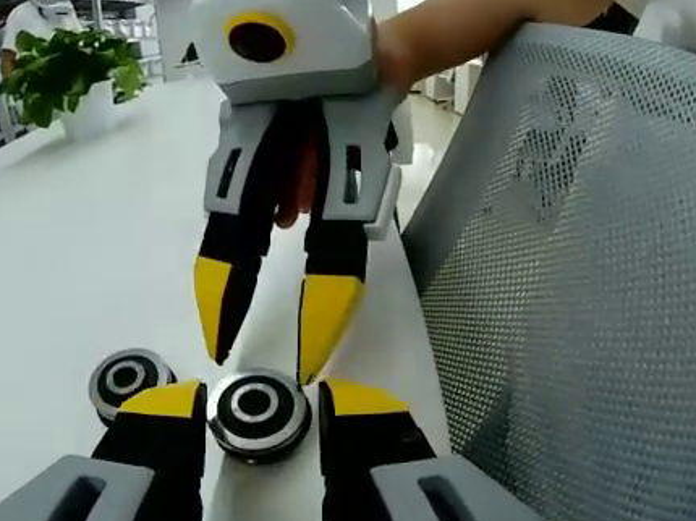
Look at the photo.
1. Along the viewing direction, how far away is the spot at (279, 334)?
7.3 in
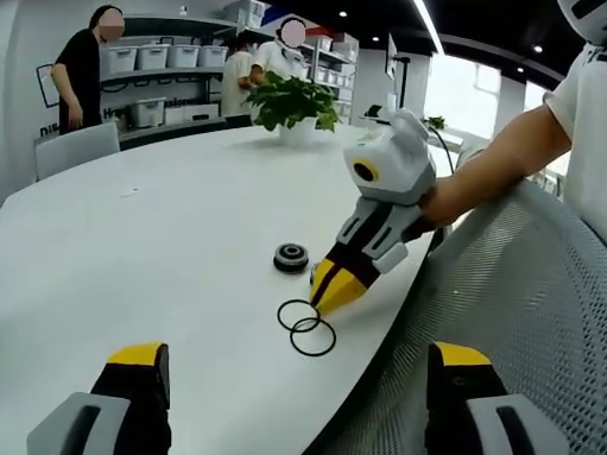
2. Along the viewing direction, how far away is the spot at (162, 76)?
73.1 in
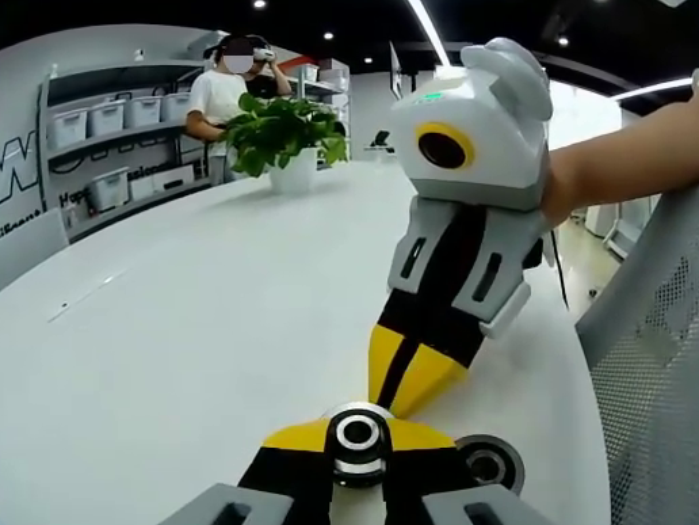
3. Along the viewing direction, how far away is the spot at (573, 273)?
79.0 in
